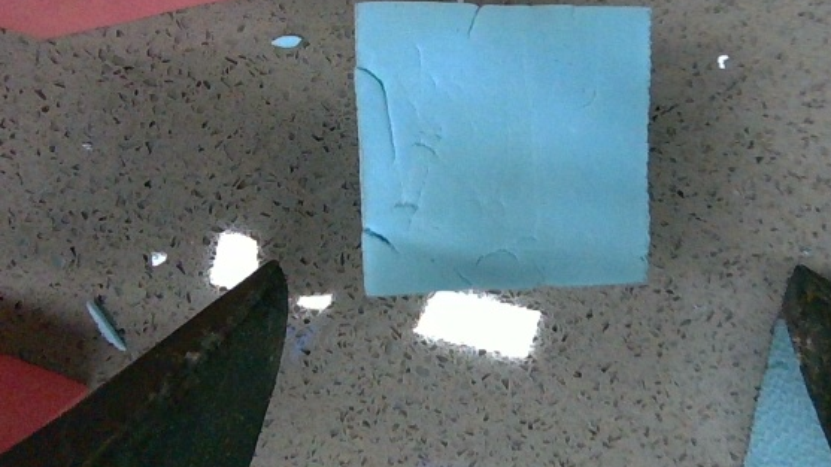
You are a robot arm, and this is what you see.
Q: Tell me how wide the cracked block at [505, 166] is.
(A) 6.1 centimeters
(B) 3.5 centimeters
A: A
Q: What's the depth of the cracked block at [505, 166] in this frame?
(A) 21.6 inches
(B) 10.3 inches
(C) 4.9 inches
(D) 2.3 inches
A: C
